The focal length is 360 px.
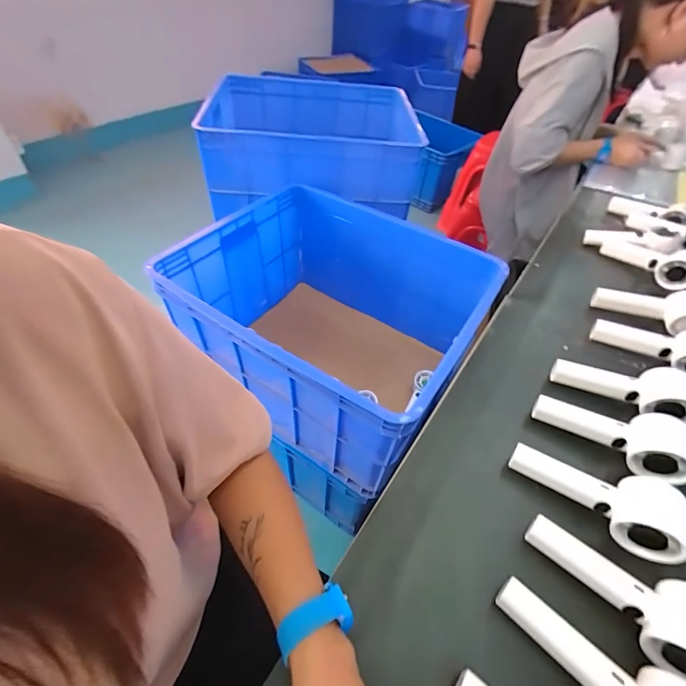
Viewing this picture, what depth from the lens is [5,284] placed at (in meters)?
0.15

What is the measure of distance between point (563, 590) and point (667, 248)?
0.71m

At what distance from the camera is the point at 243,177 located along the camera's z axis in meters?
1.01

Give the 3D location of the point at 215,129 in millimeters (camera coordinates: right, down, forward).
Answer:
(-323, -539, 920)

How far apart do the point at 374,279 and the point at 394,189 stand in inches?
10.18

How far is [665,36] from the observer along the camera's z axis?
0.97m

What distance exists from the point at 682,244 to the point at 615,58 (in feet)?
2.07

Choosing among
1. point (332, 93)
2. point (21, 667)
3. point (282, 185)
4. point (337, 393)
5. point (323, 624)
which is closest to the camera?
point (21, 667)

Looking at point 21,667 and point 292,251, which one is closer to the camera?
point 21,667

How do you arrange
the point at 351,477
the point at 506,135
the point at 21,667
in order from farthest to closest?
the point at 506,135, the point at 351,477, the point at 21,667

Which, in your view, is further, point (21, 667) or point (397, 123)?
point (397, 123)

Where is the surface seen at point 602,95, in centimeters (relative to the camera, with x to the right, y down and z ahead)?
(72.4, -69.1, 102.4)

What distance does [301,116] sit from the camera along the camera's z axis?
1.38m

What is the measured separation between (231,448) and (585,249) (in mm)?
839

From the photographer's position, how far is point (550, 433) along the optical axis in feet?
1.52

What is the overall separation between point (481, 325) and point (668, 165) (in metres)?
1.04

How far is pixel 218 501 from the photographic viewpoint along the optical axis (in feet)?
1.06

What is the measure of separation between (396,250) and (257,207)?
0.37m

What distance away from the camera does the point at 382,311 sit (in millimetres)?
1109

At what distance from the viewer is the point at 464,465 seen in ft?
1.41

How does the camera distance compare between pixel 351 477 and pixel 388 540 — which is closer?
pixel 388 540

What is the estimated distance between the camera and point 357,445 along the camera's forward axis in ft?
2.17

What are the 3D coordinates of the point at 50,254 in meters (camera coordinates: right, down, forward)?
(-0.132, -0.040, 0.164)
